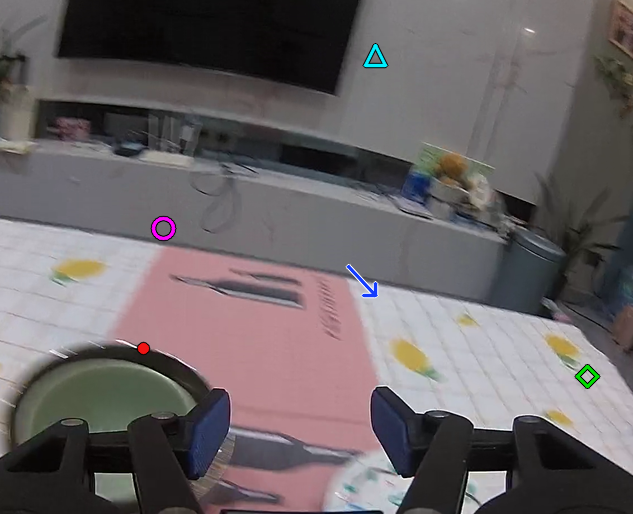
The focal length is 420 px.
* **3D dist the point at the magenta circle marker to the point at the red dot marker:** 134 centimetres
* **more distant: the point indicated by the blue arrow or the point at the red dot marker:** the point indicated by the blue arrow
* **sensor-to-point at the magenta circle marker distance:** 148 centimetres
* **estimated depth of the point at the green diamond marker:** 54 centimetres
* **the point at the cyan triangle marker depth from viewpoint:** 155 centimetres
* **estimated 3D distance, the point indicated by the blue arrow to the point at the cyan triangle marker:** 130 centimetres
